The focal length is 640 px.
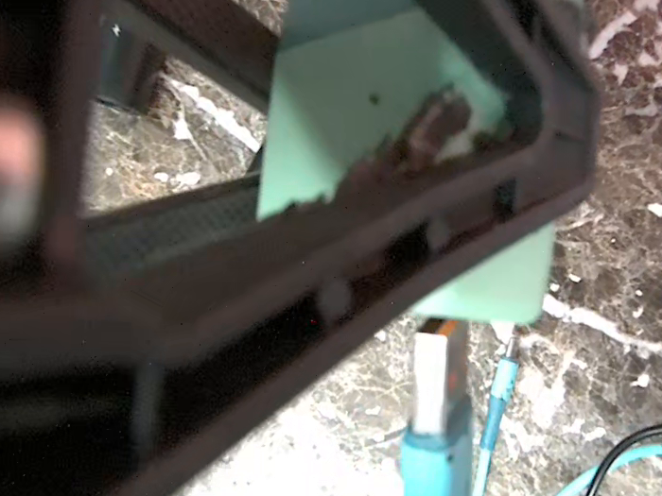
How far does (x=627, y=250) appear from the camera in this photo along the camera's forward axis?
0.742ft

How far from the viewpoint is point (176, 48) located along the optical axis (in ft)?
0.313

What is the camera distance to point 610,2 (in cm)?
23.4

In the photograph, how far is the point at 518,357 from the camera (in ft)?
0.767

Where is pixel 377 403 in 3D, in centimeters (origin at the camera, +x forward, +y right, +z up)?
(24.6, 2.0, -5.5)

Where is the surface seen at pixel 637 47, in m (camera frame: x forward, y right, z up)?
(0.230, 0.121, 0.073)

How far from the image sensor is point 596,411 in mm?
225

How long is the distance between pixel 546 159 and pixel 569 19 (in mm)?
19

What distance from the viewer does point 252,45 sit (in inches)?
3.93

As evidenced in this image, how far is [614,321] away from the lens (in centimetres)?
22.6

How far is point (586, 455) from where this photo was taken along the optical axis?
0.739ft

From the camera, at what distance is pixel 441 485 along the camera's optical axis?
84mm

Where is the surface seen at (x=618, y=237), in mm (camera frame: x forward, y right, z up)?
(227, 110, 4)
